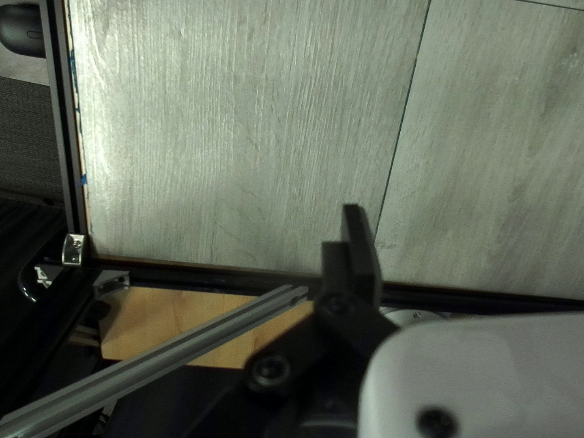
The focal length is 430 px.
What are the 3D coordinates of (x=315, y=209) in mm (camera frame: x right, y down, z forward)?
(25, -11, 465)

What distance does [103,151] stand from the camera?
0.439 meters

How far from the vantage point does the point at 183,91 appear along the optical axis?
1.346ft

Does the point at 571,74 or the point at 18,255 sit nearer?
the point at 571,74

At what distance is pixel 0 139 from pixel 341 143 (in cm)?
136.4

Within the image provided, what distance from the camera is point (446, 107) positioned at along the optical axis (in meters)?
0.413

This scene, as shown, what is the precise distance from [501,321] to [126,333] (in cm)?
54.2

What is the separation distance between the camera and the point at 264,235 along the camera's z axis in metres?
0.481

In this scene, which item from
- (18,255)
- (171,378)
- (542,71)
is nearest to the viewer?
(542,71)

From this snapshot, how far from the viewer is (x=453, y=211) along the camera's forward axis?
464 millimetres

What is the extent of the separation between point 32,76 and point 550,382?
72.1 cm

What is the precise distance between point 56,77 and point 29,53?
24.9 cm

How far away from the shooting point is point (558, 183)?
448mm

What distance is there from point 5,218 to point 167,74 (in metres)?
1.114

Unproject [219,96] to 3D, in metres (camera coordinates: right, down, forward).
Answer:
(-0.067, -0.115, 0.411)

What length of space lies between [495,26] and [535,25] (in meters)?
0.035

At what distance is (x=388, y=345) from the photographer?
0.081 metres

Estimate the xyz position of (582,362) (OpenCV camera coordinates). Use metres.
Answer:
(0.050, 0.024, 0.072)

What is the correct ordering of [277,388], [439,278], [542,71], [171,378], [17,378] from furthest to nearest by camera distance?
[171,378]
[439,278]
[542,71]
[17,378]
[277,388]

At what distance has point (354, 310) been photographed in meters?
0.106

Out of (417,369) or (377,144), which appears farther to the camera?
(377,144)

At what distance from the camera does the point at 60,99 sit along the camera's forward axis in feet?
1.364

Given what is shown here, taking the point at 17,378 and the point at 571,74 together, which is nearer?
the point at 17,378
